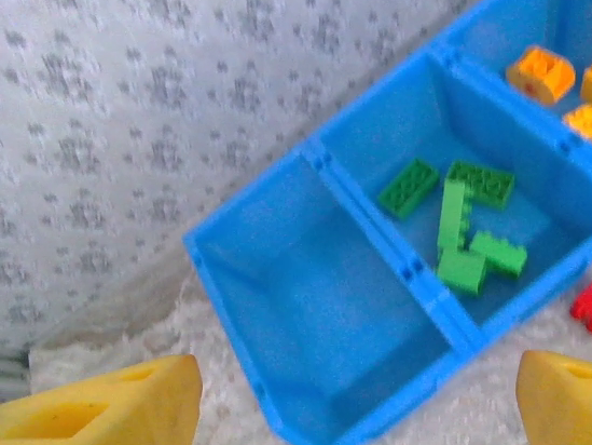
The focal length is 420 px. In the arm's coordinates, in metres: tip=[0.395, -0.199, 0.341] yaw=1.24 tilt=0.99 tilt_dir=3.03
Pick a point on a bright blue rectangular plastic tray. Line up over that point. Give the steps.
Bright blue rectangular plastic tray: pixel (346, 329)
Going straight down, the gripper lands at: (478, 430)
Error right in the picture ≈ -0.116 m
Error up in the picture ≈ 0.094 m
Picture right, in the arm's axes = (cos(yaw), sin(yaw)) = (cos(1.24), sin(1.24)) = (0.325, 0.946)
Picture up, in the arm's axes = (-sin(yaw), cos(yaw)) = (-0.946, 0.325)
Move = error right * picture right + error up * picture up = -0.116 * (0.325, 0.946) + 0.094 * (-0.946, 0.325) = (-0.127, -0.079) m
Goal = tip + move = (0.395, -0.199) + (-0.127, -0.079) = (0.268, -0.278) m
Distance to move = sqrt((-0.127)^2 + (-0.079)^2) = 0.150 m
Lined up to begin with (within 0.02 m)? 0.150 >= 0.02, so no
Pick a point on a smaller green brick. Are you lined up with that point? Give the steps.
Smaller green brick: pixel (417, 179)
Going straight down, the gripper lands at: (478, 430)
Error right in the picture ≈ -0.026 m
Error up in the picture ≈ 0.238 m
Picture right, in the arm's axes = (cos(yaw), sin(yaw)) = (cos(1.24), sin(1.24)) = (0.325, 0.946)
Picture up, in the arm's axes = (-sin(yaw), cos(yaw)) = (-0.946, 0.325)
Move = error right * picture right + error up * picture up = -0.026 * (0.325, 0.946) + 0.238 * (-0.946, 0.325) = (-0.234, 0.053) m
Goal = tip + move = (0.395, -0.199) + (-0.234, 0.053) = (0.161, -0.146) m
Distance to move = sqrt((-0.234)^2 + 0.053^2) = 0.240 m
Lined up (within 0.02 m)? 0.240 >= 0.02, so no
